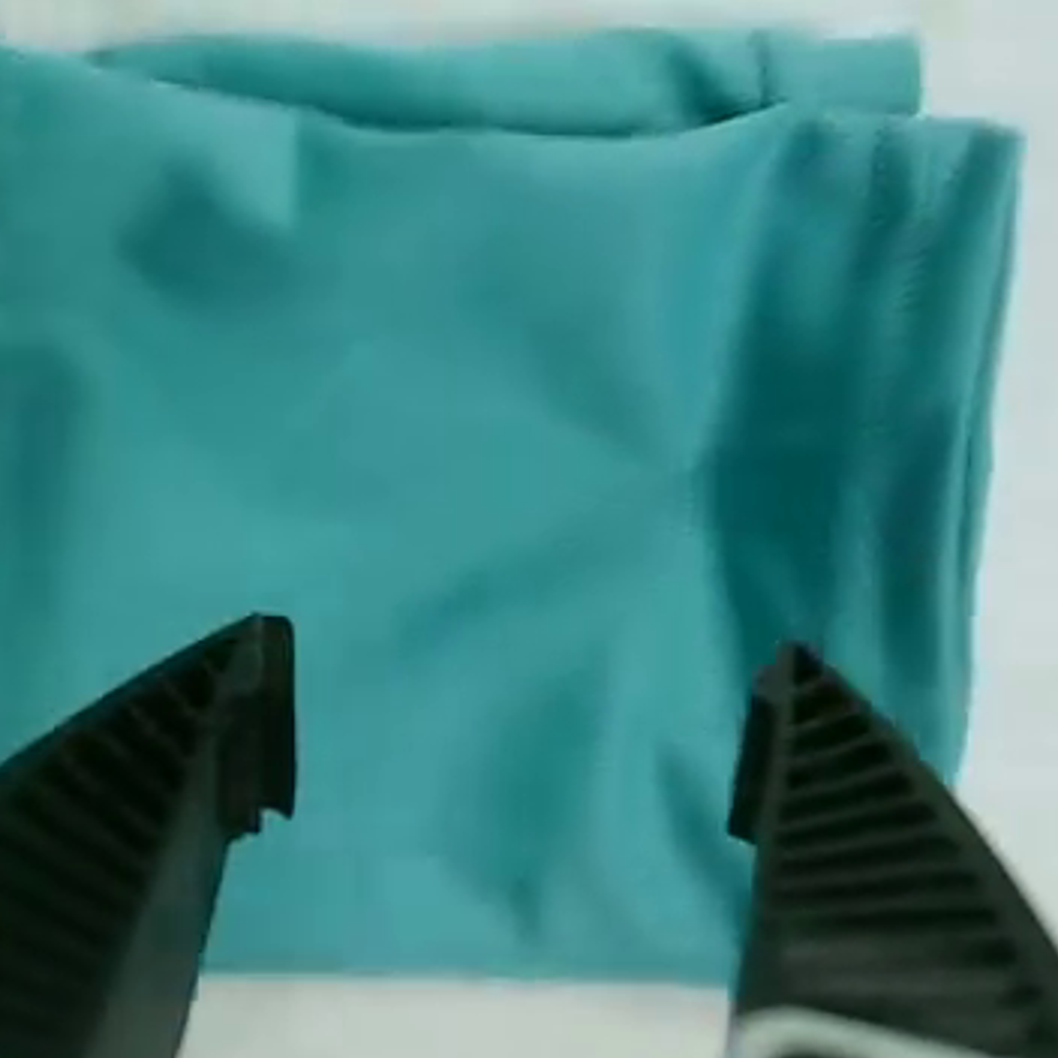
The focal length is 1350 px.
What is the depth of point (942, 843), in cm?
9.8
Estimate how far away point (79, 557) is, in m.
0.20
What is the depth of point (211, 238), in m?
0.20
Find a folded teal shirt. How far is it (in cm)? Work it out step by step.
Pixel: (404, 353)
Opposite edges: (453, 46), (453, 975)
Apparent size = 975 - 46 = 929 px
Physical size ≈ 14.4 cm
Depth = focal length × physical size / apparent size = 1350 × 14.4 / 929 = 20.9 cm
